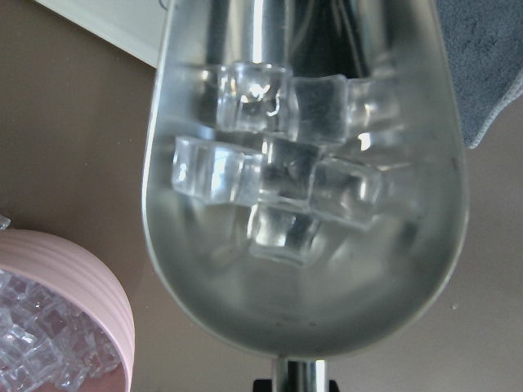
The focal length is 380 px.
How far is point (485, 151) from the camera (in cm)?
30.2
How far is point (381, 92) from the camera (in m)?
0.197
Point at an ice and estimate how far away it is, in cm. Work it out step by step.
Position in the image: (218, 173)
Edges: (211, 203), (221, 143)
Size in pixels = sqrt((221 - 211)**2 + (203 - 143)**2) = 61 px
Real size ~ 2.8 cm
Depth = focal length * real size / size in pixels = 380 * 2.8 / 61 = 17.4 cm
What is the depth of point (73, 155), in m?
0.309
